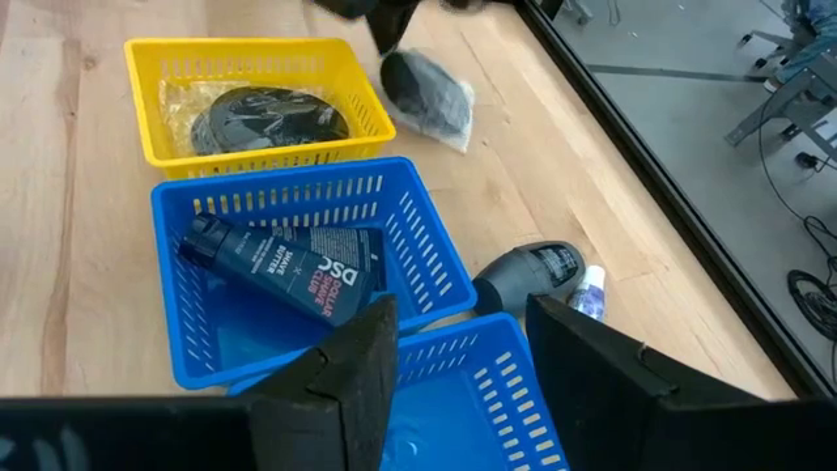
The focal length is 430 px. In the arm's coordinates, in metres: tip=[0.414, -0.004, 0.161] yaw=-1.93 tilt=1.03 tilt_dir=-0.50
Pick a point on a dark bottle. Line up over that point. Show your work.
Dark bottle: pixel (530, 272)
Where the gripper would land: (369, 444)
Gap right in the picture ~ 0.093 m
Gap up in the picture ~ 0.102 m
Picture right, in the arm's axes = (cos(yaw), sin(yaw)) = (cos(-1.93), sin(-1.93)) = (-0.352, -0.936)
Picture up, in the arm's axes = (-sin(yaw), cos(yaw)) = (0.936, -0.352)
Move = gap right * picture right + gap up * picture up = 0.093 * (-0.352, -0.936) + 0.102 * (0.936, -0.352) = (0.063, -0.123) m
Goal = tip + move = (0.414, -0.004) + (0.063, -0.123) = (0.477, -0.127) m
Length of the move = sqrt(0.063**2 + (-0.123)**2) = 0.138 m
Lined up before the move (within 0.02 m)? 0.138 >= 0.02, so no
